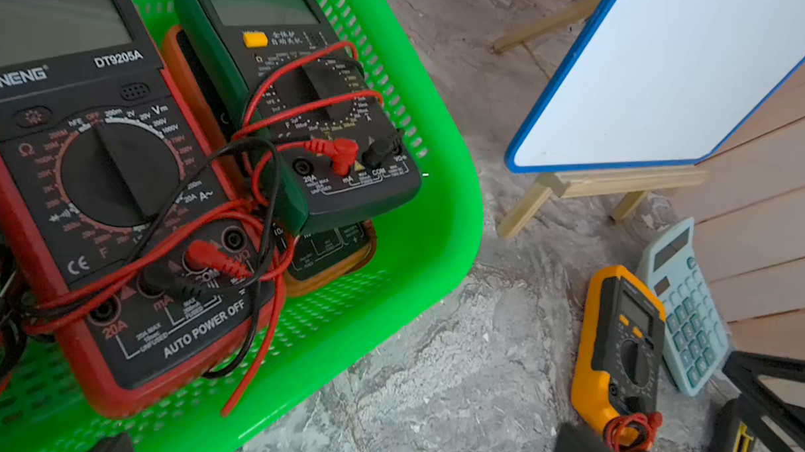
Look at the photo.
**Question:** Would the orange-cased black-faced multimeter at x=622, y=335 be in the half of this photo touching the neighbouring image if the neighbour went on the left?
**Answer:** no

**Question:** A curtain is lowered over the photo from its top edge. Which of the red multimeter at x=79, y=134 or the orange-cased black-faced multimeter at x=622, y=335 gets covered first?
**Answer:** the red multimeter

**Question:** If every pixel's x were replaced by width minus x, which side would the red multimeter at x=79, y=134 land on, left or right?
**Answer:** right

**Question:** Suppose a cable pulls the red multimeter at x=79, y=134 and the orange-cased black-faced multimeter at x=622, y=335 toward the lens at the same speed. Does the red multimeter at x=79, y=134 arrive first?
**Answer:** yes

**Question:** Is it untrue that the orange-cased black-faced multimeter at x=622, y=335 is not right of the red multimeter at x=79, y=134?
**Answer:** yes

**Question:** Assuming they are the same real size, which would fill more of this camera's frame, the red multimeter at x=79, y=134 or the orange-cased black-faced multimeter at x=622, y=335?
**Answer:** the red multimeter

